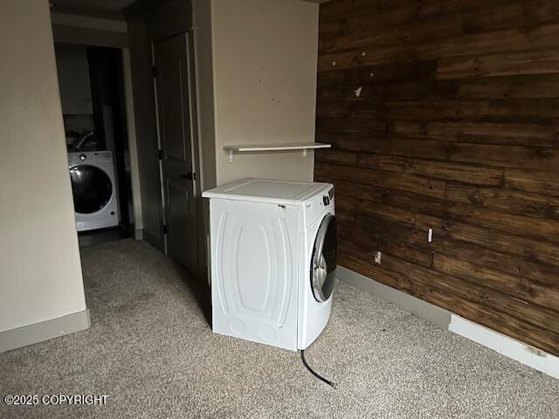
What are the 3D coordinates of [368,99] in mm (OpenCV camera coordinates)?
(639, -790, 2936)

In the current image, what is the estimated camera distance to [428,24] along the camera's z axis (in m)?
2.50

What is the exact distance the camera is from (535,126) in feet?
6.87

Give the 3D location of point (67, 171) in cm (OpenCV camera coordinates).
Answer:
(-124, -22, 239)

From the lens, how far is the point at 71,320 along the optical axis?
2.56 meters

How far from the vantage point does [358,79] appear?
2.98 m

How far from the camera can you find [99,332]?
258cm

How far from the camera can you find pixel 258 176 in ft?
10.2

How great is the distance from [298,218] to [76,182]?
333 cm

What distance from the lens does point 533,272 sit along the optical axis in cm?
221

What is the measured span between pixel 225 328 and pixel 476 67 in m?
2.12

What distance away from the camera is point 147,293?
3.14 meters

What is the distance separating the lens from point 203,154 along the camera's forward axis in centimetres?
302

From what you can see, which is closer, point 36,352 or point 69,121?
point 36,352

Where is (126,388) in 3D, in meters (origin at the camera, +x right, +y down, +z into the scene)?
(-0.78, 0.90, 2.06)

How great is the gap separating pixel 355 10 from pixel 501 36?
3.67 feet

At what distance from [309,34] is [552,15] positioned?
1.67 meters

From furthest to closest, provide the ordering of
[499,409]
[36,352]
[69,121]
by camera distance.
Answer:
[69,121] > [36,352] > [499,409]

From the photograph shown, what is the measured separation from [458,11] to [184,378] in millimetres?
2544

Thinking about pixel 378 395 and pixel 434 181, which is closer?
pixel 378 395

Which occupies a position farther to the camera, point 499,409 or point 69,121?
point 69,121

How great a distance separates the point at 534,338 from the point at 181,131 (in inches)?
109

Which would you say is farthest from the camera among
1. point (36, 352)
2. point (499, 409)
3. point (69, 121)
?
point (69, 121)
